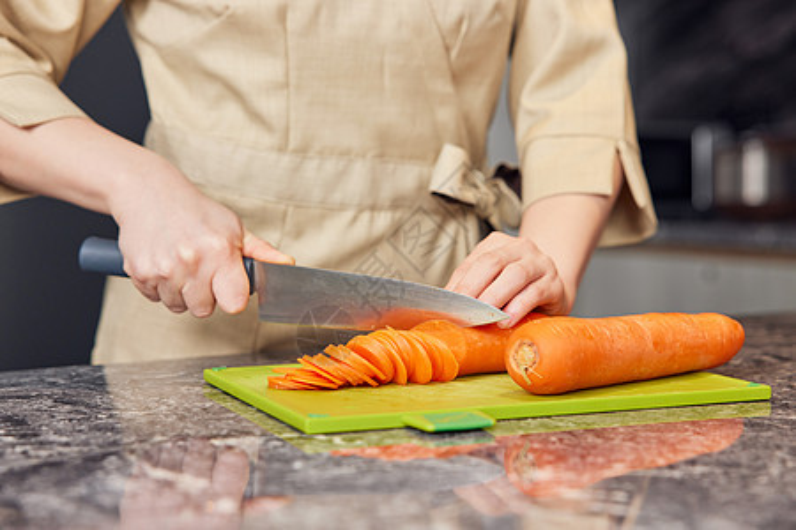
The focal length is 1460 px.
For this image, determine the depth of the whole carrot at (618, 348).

Looks like 0.983 metres.

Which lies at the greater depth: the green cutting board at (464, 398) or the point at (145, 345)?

Farther: the point at (145, 345)

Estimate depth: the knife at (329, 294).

1.061 metres from the camera.

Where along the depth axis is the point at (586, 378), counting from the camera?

I'd estimate 0.961 metres.

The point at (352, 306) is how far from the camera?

The depth is 1.067 metres.

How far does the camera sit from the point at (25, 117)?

It's about 1.067 metres away.

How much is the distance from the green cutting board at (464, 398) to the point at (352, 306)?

0.151 metres

